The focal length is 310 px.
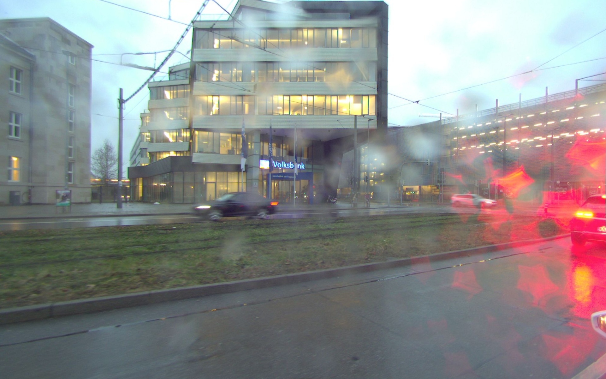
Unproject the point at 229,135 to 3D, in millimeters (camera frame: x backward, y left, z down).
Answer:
(-37052, 8993, -6494)

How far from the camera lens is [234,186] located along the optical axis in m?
38.4

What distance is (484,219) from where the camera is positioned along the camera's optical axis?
15.9 meters

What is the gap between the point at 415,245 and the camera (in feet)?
25.7

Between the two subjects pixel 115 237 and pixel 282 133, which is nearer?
pixel 115 237

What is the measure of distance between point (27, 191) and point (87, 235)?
967 inches

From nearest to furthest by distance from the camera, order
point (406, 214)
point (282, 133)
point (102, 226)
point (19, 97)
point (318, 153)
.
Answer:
point (102, 226) < point (406, 214) < point (19, 97) < point (282, 133) < point (318, 153)

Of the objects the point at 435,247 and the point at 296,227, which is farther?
the point at 296,227

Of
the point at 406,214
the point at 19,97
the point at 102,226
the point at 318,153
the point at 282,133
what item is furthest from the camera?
the point at 318,153

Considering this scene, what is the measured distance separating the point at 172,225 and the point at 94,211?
753 centimetres

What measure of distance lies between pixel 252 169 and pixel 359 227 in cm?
2576

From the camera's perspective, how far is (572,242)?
898 cm

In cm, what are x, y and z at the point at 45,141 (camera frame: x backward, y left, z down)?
(-2671, 2231, -419)

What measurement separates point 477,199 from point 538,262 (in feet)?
102

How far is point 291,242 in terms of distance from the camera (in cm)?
825

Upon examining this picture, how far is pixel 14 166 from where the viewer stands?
84.4 ft

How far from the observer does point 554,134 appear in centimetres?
6881

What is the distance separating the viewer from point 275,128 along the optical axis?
36169mm

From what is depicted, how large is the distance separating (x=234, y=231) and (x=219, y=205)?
5877 mm

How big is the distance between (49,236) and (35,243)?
5.25ft

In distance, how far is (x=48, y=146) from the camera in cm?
2700

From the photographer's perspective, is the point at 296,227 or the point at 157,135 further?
the point at 157,135

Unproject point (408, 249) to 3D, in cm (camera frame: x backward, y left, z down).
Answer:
(-729, -242, 129)
